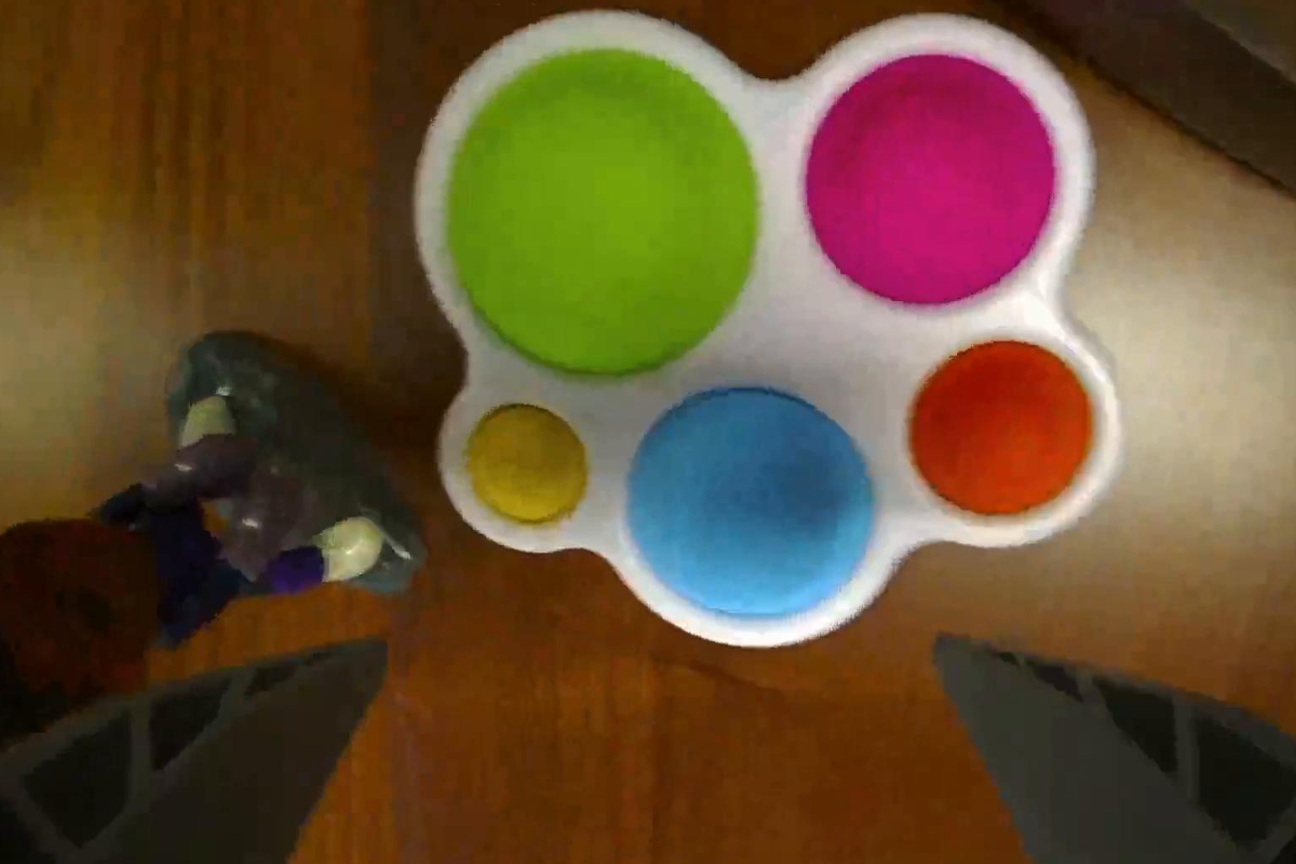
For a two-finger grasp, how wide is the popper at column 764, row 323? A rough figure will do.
It measures about 5 in.
